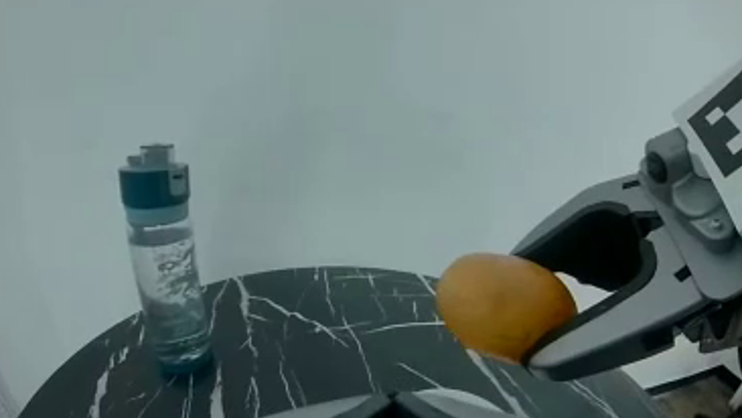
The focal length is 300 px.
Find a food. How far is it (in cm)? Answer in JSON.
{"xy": [501, 307], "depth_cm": 15.5}
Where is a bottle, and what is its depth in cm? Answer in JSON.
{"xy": [161, 252], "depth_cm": 26.2}
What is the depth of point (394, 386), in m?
0.351
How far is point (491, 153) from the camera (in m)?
0.660
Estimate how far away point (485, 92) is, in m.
0.619
